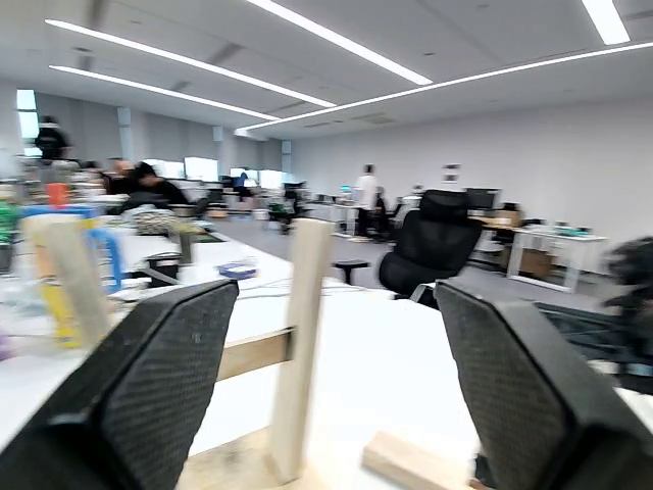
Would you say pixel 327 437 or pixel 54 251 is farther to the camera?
pixel 327 437

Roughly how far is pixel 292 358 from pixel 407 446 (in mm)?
162

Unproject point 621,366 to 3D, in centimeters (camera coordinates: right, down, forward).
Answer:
(18.1, 6.2, 19.1)

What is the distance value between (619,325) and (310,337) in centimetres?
21.1

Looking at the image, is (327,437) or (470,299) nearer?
(470,299)

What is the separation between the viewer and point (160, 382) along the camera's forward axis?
0.192ft

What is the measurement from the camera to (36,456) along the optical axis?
0.041 meters

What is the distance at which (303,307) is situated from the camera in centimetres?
24.8

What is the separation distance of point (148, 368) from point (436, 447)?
36.0 centimetres

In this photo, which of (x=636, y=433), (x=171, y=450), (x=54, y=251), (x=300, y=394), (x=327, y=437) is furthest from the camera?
(x=327, y=437)

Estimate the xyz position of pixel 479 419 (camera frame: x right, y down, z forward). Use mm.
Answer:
(35, 36, 74)

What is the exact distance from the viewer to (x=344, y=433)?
0.340m

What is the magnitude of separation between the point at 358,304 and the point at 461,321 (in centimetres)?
66.5

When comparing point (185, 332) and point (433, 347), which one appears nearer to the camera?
point (185, 332)

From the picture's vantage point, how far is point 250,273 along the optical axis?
886 mm

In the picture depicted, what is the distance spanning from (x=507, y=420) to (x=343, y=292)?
75.6 cm

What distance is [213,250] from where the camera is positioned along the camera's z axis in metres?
1.179

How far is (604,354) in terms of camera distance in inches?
7.73

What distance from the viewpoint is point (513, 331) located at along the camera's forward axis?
0.061m

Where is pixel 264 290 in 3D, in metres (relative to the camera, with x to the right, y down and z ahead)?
(-0.174, 0.060, 0.787)

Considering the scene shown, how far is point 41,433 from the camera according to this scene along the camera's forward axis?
0.041 metres

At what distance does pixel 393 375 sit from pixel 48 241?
0.422m

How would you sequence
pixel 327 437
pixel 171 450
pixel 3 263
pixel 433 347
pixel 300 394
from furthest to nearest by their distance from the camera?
pixel 3 263, pixel 433 347, pixel 327 437, pixel 300 394, pixel 171 450
